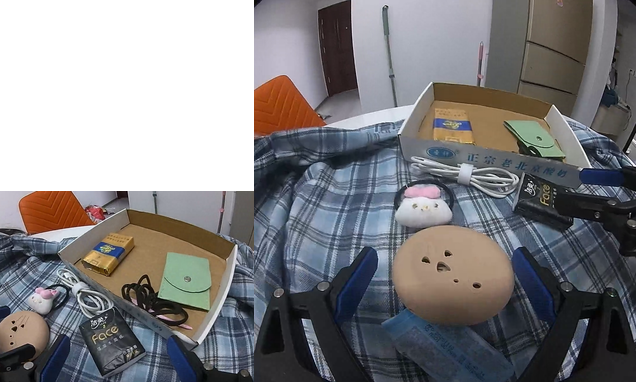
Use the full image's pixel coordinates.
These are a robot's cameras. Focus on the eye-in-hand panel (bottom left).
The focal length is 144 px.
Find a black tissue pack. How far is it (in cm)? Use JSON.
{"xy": [112, 344], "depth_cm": 13.3}
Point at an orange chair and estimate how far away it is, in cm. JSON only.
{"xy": [53, 208], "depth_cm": 69.6}
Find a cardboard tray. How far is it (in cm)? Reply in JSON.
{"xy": [232, 272], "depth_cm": 13.2}
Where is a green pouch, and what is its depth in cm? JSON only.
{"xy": [186, 280], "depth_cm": 17.6}
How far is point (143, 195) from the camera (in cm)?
101.7
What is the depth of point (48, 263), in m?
0.29
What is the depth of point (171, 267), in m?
0.20
